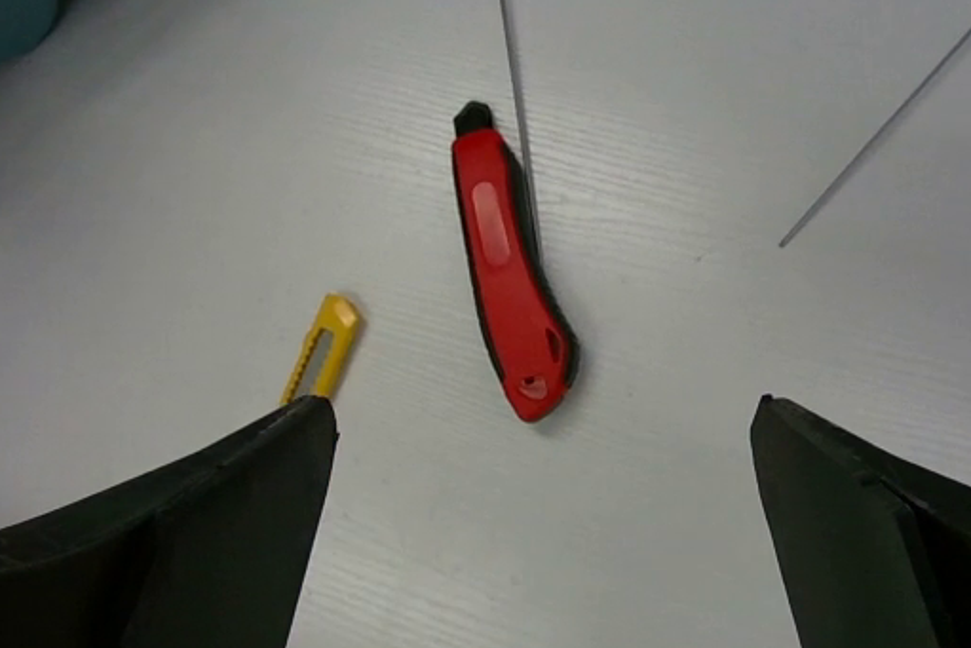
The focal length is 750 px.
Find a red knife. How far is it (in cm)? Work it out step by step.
Pixel: (510, 284)
Endpoints: (470, 272), (537, 251)
Apparent size = sqrt((537 - 470)**2 + (272 - 251)**2) = 70 px
Real size ~ 3.2 cm
Distance from the camera = focal length * real size / apparent size = 750 * 3.2 / 70 = 34.3 cm
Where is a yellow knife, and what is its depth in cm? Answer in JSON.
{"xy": [322, 346], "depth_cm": 37.3}
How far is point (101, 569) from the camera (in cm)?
7.3
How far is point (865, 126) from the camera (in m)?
0.329
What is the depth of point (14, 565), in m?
0.066
